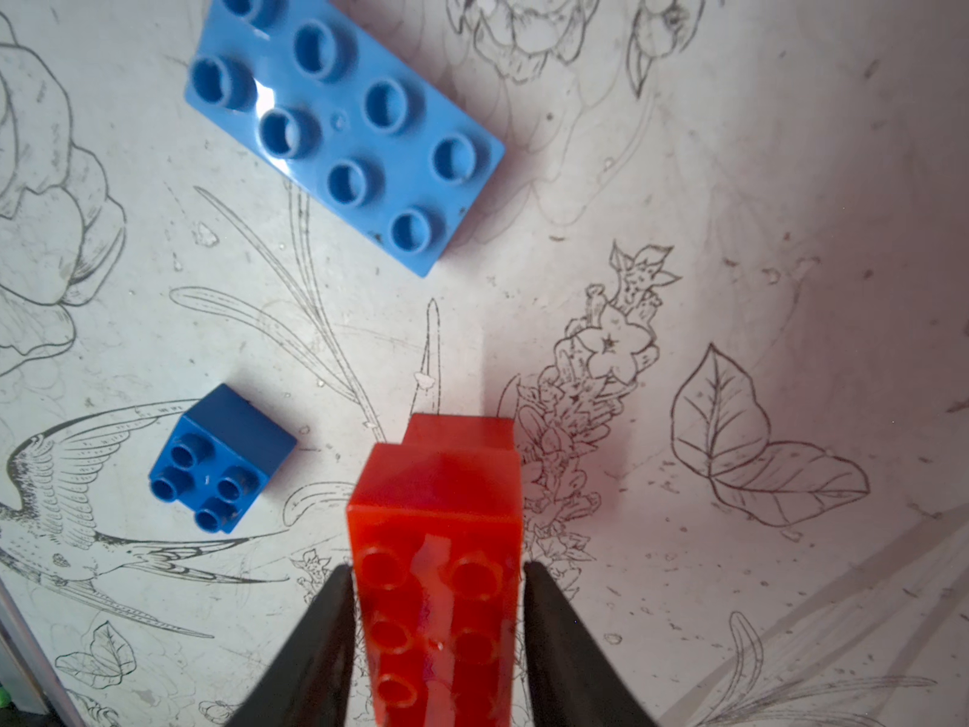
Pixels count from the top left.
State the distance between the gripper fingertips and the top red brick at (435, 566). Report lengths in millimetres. 23 millimetres
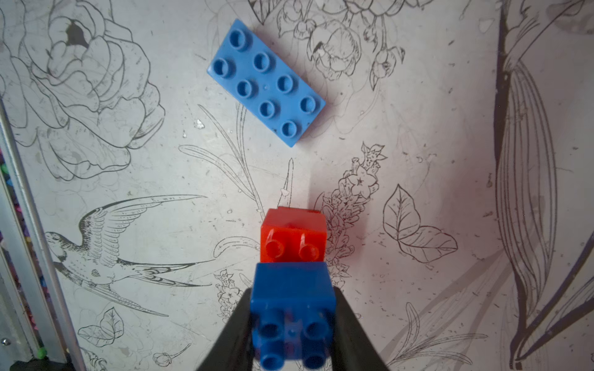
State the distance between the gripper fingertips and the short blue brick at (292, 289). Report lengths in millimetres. 18 millimetres
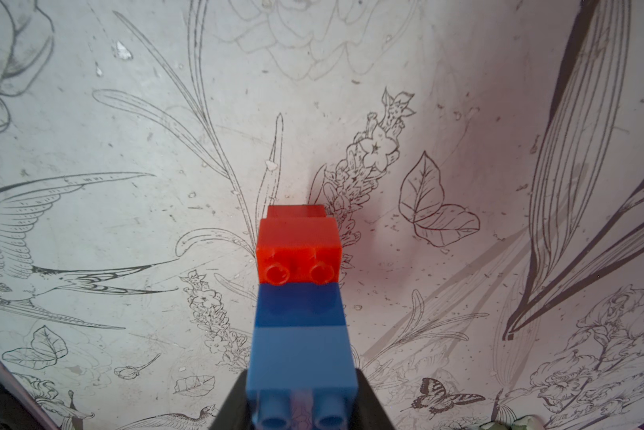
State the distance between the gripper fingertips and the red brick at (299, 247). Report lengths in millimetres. 46 millimetres
